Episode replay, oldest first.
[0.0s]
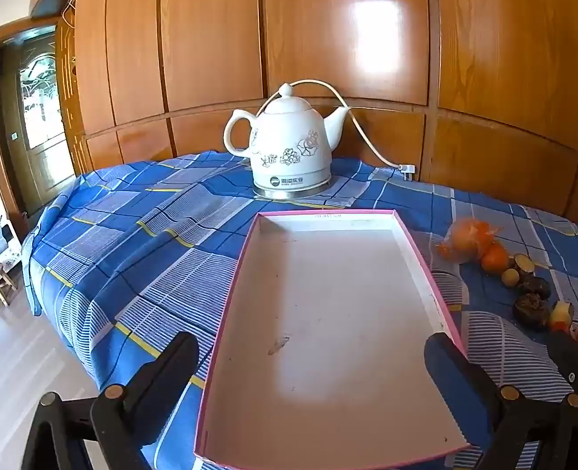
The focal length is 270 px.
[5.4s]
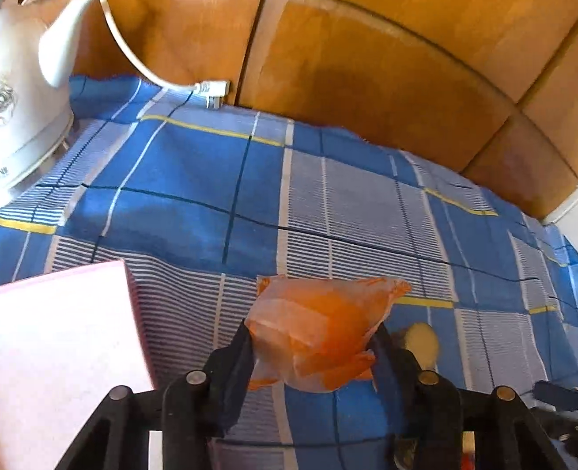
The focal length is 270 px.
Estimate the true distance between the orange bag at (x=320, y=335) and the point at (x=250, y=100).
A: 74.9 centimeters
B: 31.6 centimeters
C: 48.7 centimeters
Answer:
B
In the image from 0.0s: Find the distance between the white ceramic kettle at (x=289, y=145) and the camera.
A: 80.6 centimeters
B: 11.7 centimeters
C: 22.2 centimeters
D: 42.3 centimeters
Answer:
D
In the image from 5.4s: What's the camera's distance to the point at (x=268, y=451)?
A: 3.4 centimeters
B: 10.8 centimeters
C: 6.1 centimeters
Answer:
B
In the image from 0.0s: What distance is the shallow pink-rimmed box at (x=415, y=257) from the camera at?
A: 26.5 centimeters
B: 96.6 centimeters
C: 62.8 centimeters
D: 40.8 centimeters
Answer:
A
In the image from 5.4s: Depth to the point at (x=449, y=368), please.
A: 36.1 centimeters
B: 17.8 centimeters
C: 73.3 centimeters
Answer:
B
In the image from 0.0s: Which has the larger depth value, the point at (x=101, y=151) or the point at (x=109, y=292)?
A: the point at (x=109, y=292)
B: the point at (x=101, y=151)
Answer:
B
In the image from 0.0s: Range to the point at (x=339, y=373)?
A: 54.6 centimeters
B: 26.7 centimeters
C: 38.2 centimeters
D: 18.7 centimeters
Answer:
D
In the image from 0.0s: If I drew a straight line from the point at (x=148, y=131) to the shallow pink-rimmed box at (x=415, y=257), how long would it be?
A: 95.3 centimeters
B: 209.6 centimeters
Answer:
A
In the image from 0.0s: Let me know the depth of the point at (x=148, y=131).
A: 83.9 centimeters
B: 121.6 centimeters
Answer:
A
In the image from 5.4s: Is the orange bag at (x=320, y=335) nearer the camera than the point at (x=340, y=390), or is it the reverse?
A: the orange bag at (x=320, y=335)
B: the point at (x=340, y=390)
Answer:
A
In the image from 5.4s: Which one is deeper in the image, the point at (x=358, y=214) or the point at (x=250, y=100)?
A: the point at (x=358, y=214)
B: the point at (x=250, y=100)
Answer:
B
